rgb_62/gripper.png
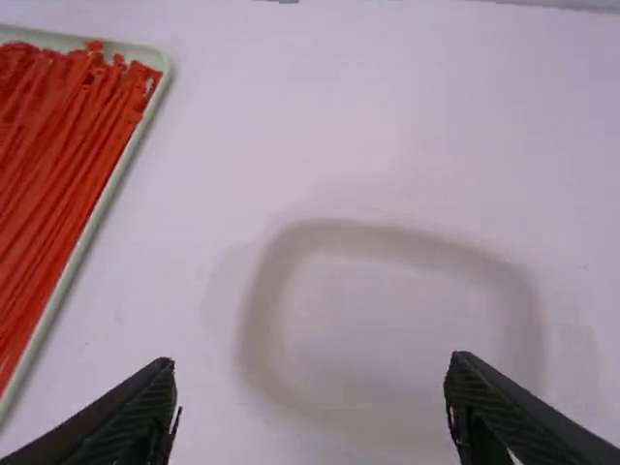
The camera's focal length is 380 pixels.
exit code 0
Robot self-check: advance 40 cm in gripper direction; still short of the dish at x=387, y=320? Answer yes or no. No
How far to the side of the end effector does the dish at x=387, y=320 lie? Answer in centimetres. 5.4 cm to the right
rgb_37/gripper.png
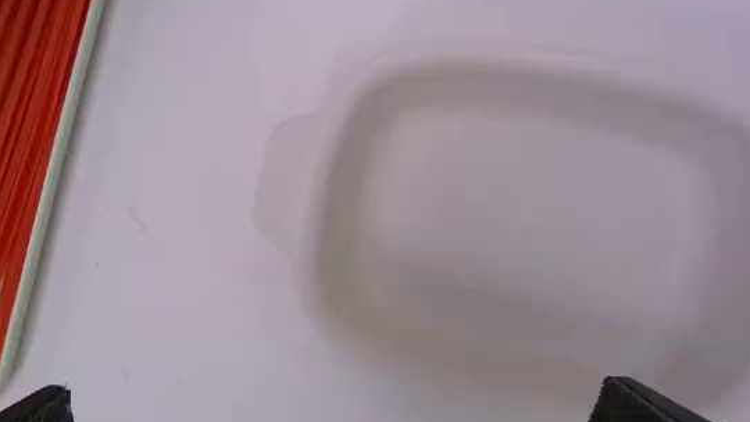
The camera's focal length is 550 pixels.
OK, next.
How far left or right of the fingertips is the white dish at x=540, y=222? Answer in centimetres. 9.6 cm to the right
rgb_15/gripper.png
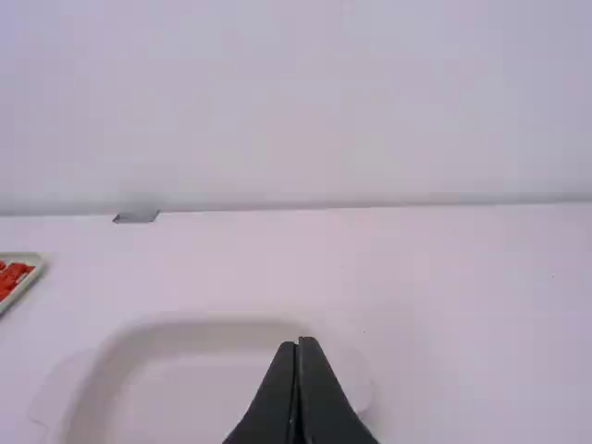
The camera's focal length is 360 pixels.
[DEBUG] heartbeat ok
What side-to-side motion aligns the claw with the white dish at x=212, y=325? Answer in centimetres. 7.9 cm to the left
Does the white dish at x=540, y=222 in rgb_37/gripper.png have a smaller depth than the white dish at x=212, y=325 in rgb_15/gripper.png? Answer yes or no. Yes
